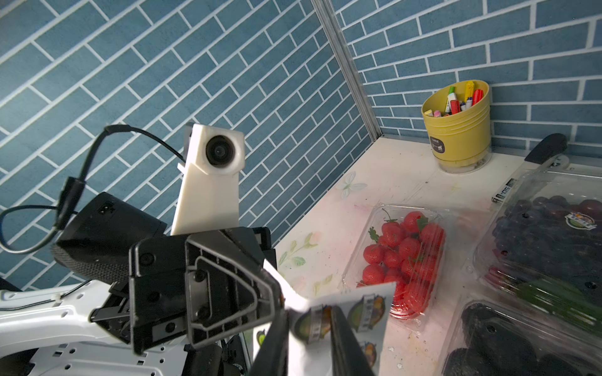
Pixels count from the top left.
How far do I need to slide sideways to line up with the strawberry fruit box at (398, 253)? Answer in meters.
Just about 0.175 m right.

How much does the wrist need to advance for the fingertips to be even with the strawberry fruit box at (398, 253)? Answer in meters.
Around 0.250 m forward.

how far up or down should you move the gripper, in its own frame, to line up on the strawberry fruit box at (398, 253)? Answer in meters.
Move 0.184 m down.

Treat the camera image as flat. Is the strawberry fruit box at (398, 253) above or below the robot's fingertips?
In the camera image, the strawberry fruit box at (398, 253) is above the robot's fingertips.

